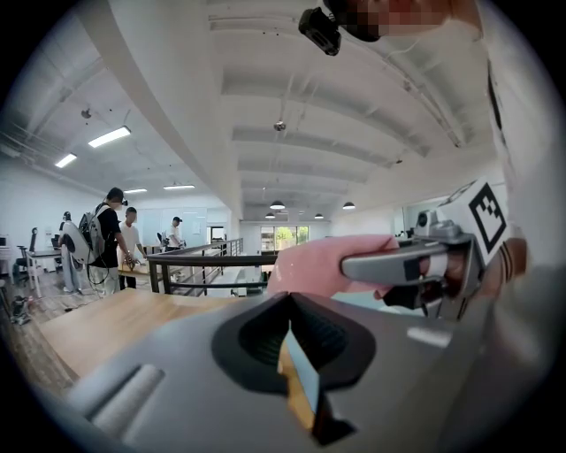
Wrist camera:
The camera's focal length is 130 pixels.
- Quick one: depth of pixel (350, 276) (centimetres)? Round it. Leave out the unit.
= 13
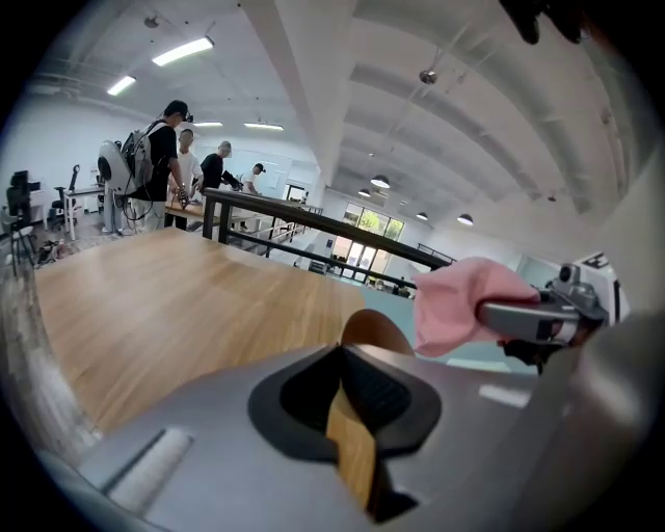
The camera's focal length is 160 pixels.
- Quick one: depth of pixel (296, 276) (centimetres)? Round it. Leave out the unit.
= 68
